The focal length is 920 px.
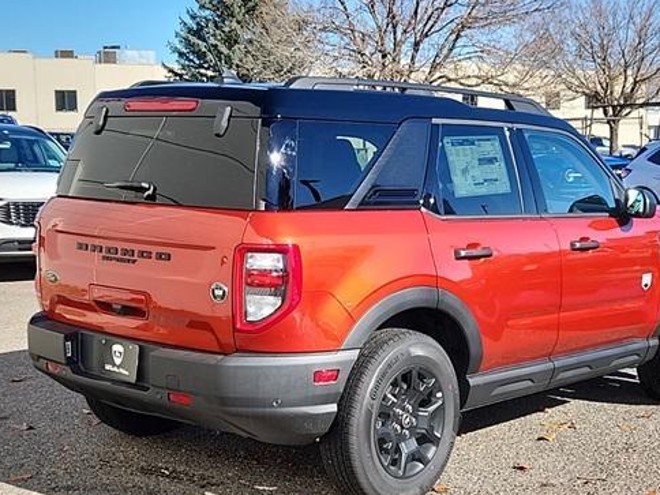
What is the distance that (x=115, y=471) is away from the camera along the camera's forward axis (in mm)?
4775

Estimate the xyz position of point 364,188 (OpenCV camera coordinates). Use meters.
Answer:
(0.16, -0.27, 4.25)

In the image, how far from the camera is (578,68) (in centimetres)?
4232

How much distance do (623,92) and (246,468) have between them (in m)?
40.6

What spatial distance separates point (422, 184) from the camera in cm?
449

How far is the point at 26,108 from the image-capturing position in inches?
2452

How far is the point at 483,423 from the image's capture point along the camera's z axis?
5.65m

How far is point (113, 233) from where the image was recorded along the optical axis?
14.0 ft

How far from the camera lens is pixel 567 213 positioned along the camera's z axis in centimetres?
527

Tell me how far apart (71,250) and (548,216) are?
255 cm

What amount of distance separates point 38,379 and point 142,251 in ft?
9.34

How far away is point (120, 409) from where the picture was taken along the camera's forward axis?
5216 mm

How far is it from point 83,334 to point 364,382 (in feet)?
4.52

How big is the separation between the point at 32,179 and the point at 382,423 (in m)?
7.55

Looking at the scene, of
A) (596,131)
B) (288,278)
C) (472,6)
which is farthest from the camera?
(596,131)

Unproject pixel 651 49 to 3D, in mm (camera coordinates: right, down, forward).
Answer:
(14298, -8805, 40836)

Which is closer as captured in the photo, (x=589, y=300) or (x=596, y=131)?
(x=589, y=300)

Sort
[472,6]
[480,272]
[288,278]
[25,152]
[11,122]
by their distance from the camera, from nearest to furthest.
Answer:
[288,278]
[480,272]
[25,152]
[11,122]
[472,6]

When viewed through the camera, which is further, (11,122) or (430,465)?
(11,122)

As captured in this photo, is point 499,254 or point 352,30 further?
point 352,30

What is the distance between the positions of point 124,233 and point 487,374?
6.42 feet

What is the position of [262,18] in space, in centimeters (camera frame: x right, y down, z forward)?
(-192, -653, 2650)

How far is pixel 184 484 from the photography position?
4602 mm
